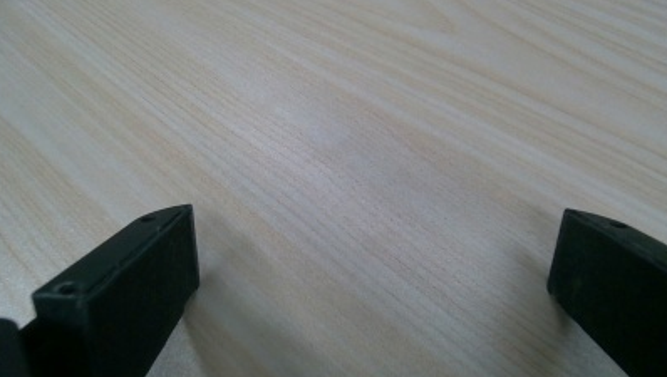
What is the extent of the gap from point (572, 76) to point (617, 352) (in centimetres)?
10.1

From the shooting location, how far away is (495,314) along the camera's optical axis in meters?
0.09

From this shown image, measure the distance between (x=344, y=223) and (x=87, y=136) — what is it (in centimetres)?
9.0

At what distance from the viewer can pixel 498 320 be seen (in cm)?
9.3

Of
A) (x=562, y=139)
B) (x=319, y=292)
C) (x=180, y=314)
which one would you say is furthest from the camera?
(x=562, y=139)

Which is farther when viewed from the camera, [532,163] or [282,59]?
[282,59]

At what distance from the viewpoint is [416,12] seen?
0.15m

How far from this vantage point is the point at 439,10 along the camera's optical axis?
14.6 cm

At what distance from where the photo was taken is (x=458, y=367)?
88 millimetres

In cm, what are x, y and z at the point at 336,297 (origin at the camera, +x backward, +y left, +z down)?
(-9.6, -0.1, 2.9)

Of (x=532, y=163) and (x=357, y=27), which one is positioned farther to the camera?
(x=357, y=27)

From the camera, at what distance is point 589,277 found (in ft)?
0.24

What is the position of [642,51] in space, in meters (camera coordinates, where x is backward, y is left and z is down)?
(-0.136, -0.117, -0.052)

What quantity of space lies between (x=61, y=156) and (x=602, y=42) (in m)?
0.20

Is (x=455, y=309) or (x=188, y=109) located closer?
(x=455, y=309)

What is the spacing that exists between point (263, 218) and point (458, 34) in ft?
0.34

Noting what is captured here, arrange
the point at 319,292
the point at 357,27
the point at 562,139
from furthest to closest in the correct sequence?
the point at 357,27, the point at 562,139, the point at 319,292

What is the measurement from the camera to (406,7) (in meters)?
0.15

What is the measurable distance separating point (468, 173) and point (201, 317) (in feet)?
0.29

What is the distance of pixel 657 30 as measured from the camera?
0.14m

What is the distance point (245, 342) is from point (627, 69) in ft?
0.52

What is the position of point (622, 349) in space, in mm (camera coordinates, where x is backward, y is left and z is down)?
(-67, -54, 30)

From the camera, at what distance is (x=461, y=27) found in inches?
5.60
